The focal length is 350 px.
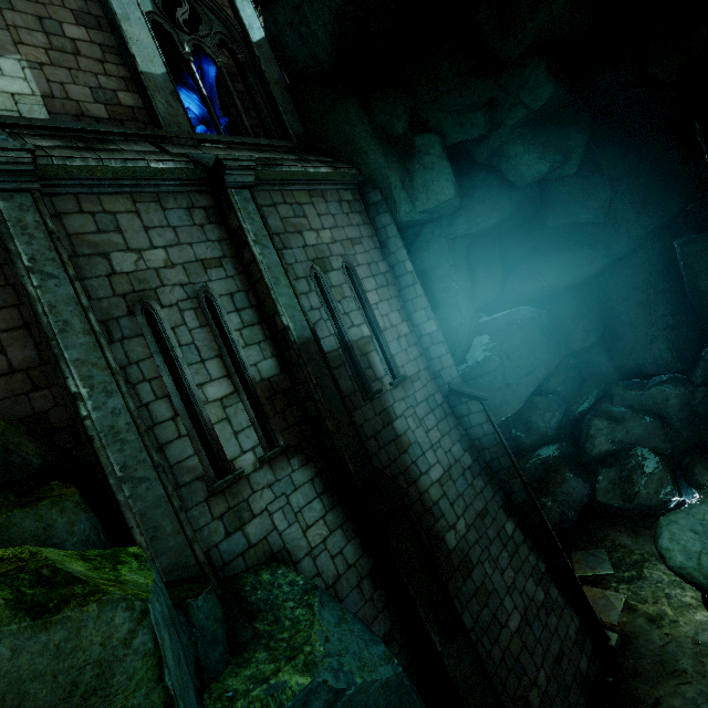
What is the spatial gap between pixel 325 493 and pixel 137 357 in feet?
12.7

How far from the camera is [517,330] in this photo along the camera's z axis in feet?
42.9

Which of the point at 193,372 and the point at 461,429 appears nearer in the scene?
the point at 193,372

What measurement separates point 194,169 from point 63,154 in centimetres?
184

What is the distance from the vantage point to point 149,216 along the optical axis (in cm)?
585

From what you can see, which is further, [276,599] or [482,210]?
[482,210]

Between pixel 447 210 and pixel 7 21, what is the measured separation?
9.24 m

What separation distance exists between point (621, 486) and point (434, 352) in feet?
33.9

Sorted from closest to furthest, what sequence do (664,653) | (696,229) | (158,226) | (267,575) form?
(267,575) < (158,226) < (664,653) < (696,229)

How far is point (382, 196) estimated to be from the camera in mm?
9141

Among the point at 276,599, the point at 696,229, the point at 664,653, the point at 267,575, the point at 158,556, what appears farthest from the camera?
the point at 696,229

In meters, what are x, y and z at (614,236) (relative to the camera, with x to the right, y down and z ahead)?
(8.69, -3.93, 11.81)

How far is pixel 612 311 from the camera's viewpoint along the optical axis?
43.9 feet

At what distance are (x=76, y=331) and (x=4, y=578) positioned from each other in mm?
2911

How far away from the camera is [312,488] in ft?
21.0

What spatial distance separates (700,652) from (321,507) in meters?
9.79

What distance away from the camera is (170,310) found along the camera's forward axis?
568 cm

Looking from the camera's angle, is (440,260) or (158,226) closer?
(158,226)

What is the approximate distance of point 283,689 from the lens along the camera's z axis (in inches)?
144

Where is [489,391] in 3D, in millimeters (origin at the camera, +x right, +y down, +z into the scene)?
(4749, 1299, 12406)

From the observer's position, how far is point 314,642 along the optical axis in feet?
13.8

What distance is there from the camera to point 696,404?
41.1 feet

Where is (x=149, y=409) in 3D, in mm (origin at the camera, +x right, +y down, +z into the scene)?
(-2980, 816, 5168)
